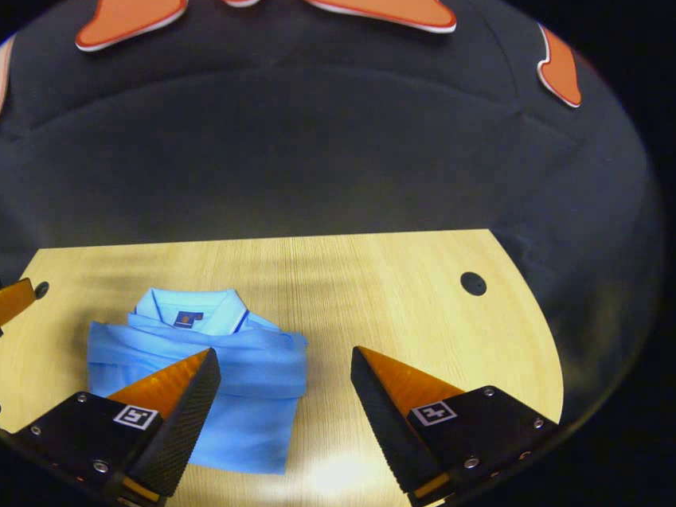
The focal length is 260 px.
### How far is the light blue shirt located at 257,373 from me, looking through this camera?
The depth is 0.263 m.

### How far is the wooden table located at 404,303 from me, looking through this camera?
The depth is 0.386 m.

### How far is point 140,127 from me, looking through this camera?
The depth is 0.206 m.

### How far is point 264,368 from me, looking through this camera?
The depth is 0.270 m.

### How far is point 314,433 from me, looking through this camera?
The depth is 0.233 m.

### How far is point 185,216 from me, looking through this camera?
The depth is 0.353 m.

